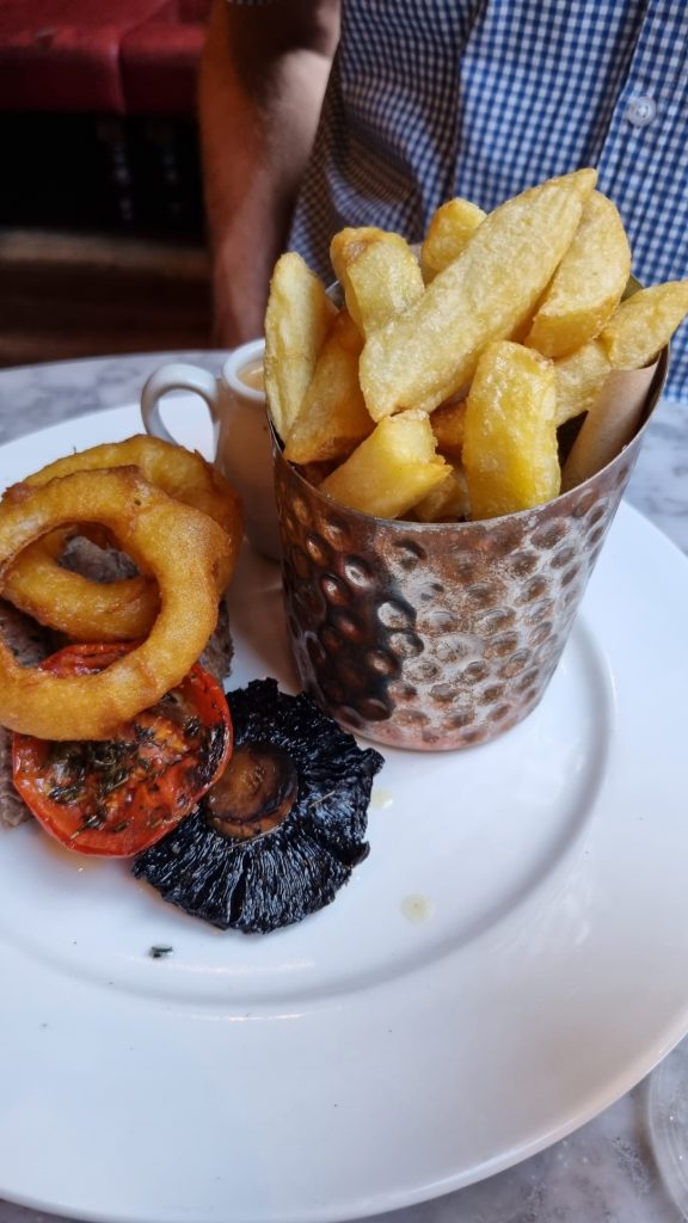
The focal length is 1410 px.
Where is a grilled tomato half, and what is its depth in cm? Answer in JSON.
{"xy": [126, 764], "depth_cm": 37.4}
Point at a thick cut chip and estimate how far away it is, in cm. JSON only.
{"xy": [473, 300], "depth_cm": 33.7}
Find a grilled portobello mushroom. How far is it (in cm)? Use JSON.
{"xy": [271, 818], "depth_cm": 37.1}
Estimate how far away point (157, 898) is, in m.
0.369
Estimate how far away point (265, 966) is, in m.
0.356
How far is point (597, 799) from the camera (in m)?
0.390
